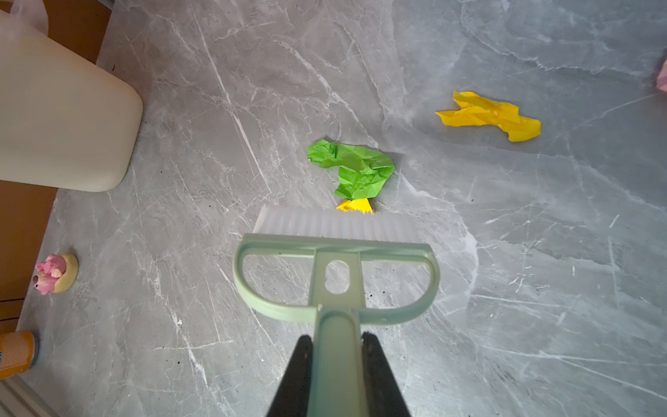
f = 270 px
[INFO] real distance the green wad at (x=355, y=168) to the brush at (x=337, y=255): 17.9 cm
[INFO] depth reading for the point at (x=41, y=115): 34.0 cm
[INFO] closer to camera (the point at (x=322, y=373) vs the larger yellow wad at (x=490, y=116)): The point at (x=322, y=373)
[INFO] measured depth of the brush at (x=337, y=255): 11.3 cm
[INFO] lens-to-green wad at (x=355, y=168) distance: 28.1 cm
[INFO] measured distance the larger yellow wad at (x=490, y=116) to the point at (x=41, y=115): 53.0 cm
